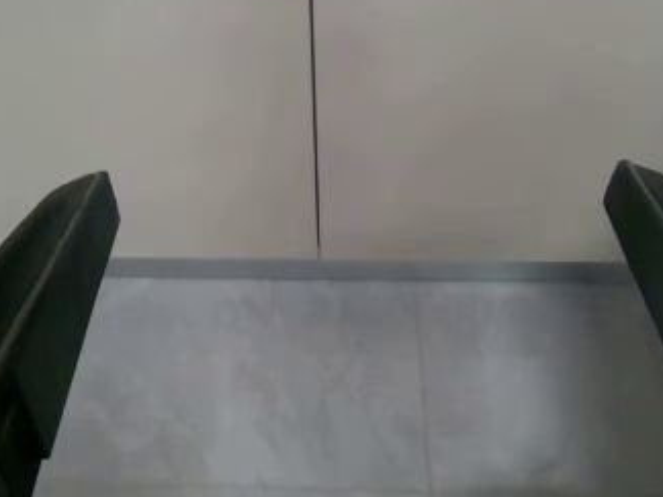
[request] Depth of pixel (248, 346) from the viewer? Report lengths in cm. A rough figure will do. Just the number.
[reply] 92
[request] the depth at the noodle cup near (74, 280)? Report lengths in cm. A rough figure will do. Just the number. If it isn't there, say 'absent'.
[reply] absent
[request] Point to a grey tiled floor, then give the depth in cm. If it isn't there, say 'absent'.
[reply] (318, 395), 88 cm
